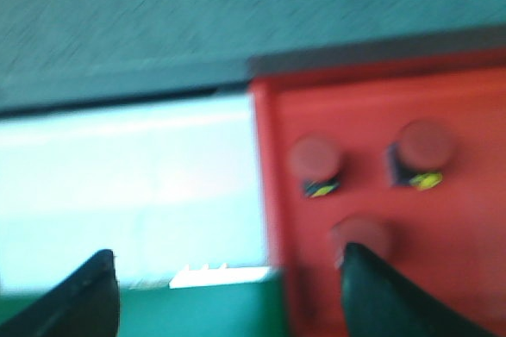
Is the red tray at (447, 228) to the gripper's left or to its right?
Options: left | right
right
Is the red button at (426, 146) less than 10 cm away from the gripper tips or not?
Options: Yes | No
No
if the hand moves 50 cm straight ahead, does it still fall short of the red tray
Options: No | Yes
No
